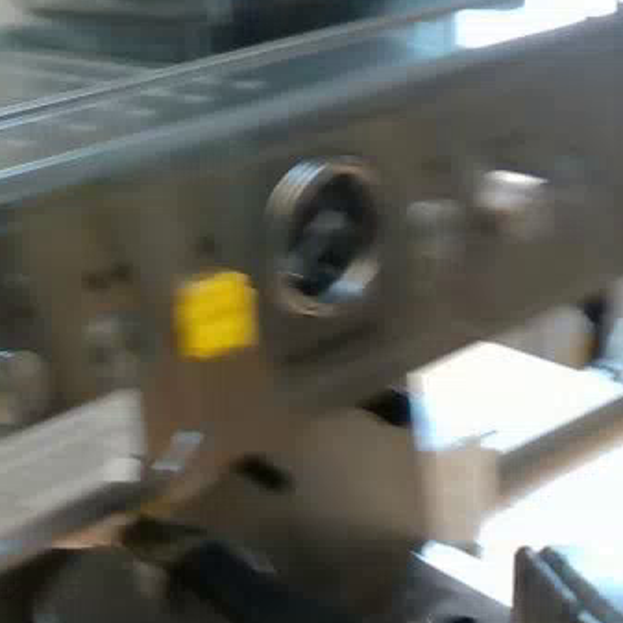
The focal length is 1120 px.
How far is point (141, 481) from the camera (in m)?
0.31
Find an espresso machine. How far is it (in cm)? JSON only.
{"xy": [93, 261], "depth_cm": 27.3}
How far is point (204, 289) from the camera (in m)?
0.30
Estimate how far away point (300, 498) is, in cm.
50.5
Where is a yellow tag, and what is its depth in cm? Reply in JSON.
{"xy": [217, 302], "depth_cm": 30.0}
